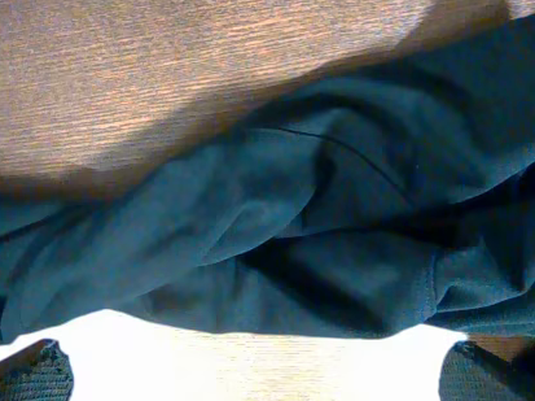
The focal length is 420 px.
### Along the approach axis only, how far from the fingertips to the black cloth at column 342, row 223?
(A) 0.059 meters (B) 0.165 meters (C) 0.035 meters (D) 0.099 meters
D

### Which way is the black cloth at column 342, row 223 from the gripper, left or right?
(A) right (B) left
A

